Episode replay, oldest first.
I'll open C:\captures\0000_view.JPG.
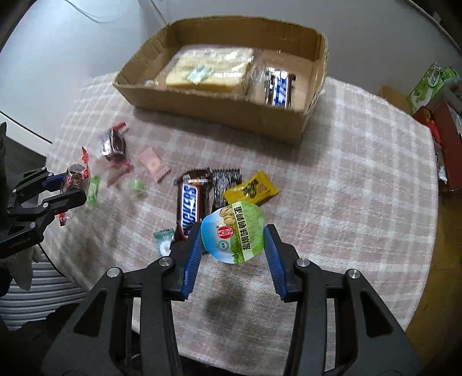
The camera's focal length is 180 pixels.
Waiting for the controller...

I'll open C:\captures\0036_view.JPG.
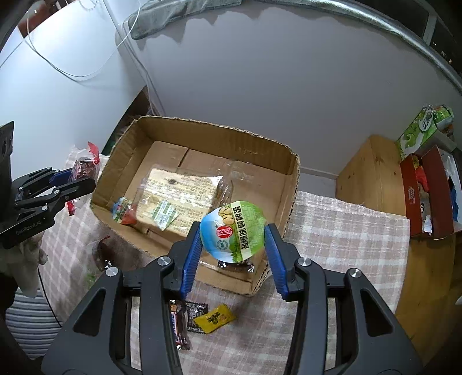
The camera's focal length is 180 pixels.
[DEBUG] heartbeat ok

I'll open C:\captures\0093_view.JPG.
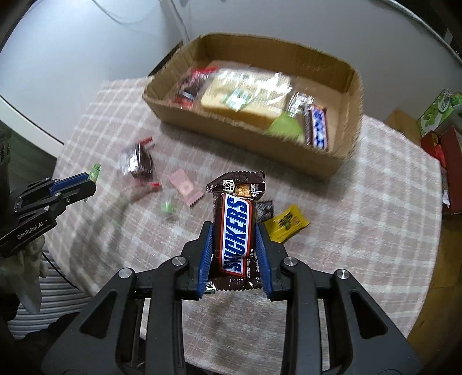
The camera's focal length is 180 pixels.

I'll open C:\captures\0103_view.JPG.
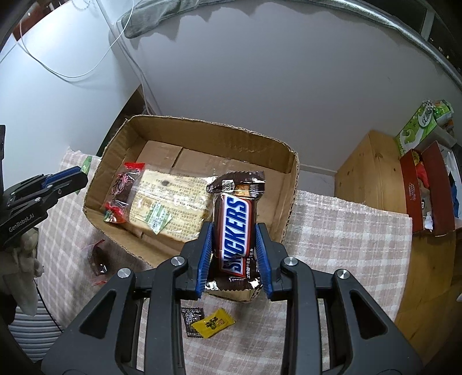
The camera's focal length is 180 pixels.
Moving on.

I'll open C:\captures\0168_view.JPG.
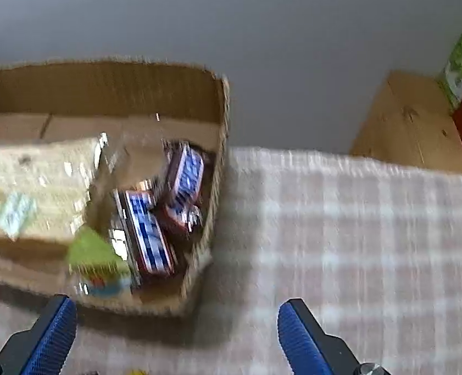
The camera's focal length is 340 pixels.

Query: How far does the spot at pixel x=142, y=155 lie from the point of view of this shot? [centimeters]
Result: 25.9
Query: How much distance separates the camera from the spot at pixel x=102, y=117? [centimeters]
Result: 28.1
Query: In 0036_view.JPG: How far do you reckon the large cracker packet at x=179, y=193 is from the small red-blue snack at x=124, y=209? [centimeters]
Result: 10.0
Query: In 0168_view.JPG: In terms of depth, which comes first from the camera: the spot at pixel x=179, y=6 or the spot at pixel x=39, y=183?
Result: spot at pixel x=39, y=183
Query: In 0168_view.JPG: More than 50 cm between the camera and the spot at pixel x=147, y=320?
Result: no
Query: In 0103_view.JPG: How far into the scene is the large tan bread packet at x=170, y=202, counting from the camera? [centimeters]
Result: 20.1
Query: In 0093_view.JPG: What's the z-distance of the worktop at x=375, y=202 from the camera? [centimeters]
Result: 16.9
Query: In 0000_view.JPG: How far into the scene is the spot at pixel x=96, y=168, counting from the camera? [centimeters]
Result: 22.2
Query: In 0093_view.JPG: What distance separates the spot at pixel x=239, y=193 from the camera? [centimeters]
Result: 11.9
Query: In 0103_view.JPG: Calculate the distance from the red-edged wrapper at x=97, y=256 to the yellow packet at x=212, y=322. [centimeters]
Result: 19.9
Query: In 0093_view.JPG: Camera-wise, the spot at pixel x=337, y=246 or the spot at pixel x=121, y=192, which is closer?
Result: spot at pixel x=337, y=246
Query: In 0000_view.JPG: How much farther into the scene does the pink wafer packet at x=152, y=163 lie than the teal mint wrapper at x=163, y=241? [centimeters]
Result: 3.0
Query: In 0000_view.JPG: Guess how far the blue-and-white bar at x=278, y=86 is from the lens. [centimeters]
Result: 17.1
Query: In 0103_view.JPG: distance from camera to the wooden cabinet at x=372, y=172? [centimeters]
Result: 50.0
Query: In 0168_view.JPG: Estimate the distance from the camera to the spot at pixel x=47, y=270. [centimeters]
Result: 21.2
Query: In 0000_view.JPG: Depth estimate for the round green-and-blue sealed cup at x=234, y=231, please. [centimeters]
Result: 11.0
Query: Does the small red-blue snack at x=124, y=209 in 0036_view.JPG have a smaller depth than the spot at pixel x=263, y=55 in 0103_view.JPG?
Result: yes
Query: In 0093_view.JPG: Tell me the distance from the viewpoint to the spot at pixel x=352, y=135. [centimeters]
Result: 14.1
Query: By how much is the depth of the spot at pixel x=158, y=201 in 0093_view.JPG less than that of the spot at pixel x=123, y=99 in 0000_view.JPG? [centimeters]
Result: 4.0
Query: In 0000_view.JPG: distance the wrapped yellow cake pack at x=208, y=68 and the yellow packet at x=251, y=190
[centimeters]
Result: 15.0
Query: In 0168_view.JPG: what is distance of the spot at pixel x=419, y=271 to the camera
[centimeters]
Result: 22.9
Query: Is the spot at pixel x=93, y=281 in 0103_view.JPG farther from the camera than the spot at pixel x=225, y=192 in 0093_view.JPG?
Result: yes
